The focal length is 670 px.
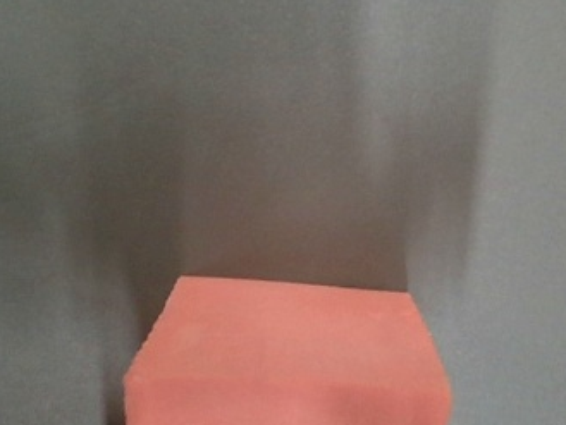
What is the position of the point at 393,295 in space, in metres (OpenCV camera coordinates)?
(0.029, 0.022, 0.175)

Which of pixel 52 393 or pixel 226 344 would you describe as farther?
pixel 52 393

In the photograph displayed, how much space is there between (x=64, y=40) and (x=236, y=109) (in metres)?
0.043

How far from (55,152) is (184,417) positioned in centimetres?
7.8

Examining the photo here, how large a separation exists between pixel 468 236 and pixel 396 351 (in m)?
0.050

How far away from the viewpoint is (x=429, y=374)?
0.127m

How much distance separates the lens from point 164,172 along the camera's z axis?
0.169 m

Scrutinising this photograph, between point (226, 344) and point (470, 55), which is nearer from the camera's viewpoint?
point (226, 344)

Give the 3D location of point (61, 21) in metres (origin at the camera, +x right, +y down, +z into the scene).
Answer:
(-0.052, -0.045, 0.160)

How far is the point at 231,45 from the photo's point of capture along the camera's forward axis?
0.162 meters

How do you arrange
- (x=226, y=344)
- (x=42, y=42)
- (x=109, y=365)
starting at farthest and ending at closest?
(x=109, y=365), (x=42, y=42), (x=226, y=344)

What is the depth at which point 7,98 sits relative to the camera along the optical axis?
0.540 ft

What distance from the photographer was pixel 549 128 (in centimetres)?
16.7

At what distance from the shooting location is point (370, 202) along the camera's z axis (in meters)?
0.171

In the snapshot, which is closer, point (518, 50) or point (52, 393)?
point (518, 50)

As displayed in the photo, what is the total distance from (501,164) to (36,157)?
117 millimetres

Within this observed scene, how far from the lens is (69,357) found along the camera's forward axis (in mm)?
181

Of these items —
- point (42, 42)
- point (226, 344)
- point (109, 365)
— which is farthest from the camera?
point (109, 365)

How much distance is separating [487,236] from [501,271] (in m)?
0.011

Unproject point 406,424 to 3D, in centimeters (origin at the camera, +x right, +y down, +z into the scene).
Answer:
(2.3, 4.0, 12.3)

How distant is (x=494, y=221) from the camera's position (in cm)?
17.3

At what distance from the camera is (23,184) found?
170 millimetres

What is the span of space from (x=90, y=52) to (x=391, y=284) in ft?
0.313
